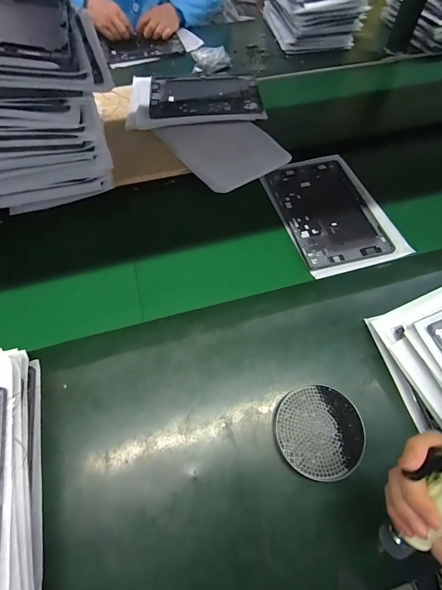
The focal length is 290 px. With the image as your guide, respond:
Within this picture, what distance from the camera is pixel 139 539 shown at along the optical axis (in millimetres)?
342

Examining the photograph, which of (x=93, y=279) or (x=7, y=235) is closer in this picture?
(x=93, y=279)

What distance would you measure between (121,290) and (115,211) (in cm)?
20.7

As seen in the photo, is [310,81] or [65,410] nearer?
[65,410]

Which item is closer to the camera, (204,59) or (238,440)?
(238,440)

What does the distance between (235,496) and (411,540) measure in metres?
0.190

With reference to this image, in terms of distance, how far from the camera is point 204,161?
0.638m

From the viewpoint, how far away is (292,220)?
56.5cm

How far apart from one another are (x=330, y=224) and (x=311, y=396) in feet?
1.067

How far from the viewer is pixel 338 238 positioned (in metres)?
0.540

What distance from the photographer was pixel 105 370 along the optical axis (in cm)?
43.3

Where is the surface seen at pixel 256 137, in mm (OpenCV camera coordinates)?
(79, -343, 652)

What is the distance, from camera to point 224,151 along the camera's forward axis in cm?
64.6

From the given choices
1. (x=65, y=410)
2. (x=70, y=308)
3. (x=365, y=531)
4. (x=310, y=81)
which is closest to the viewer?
(x=365, y=531)

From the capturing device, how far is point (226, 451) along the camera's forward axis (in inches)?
14.94

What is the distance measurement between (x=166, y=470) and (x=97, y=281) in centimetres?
33.8

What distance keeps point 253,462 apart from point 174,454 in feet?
0.337

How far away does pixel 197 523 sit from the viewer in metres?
0.345

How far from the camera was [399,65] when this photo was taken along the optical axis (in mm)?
837

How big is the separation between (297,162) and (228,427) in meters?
0.541

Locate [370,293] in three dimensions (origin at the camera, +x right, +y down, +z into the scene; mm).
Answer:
(246, -2, 478)

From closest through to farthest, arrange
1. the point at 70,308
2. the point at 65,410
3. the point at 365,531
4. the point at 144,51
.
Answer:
the point at 365,531 < the point at 65,410 < the point at 70,308 < the point at 144,51

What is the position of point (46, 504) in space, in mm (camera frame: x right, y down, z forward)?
(-209, 252, 353)
